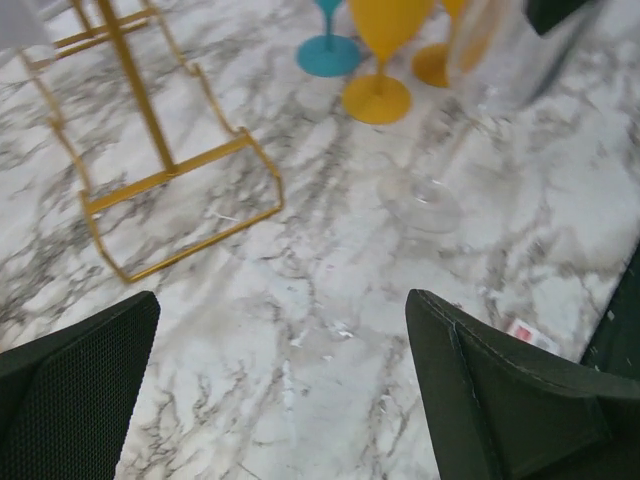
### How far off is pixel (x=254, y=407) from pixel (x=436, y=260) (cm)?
18.9 cm

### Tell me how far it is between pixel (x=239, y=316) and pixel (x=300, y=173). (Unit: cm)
15.2 cm

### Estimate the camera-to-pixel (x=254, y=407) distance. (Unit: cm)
30.9 cm

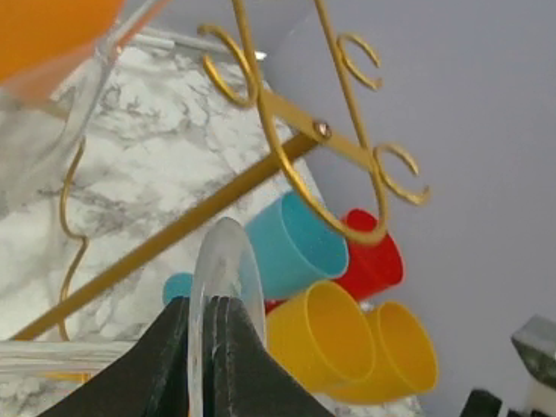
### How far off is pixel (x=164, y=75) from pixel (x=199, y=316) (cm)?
72.3 cm

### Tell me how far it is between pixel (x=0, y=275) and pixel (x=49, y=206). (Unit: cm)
9.0 cm

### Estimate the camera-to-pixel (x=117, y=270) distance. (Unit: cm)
34.8 cm

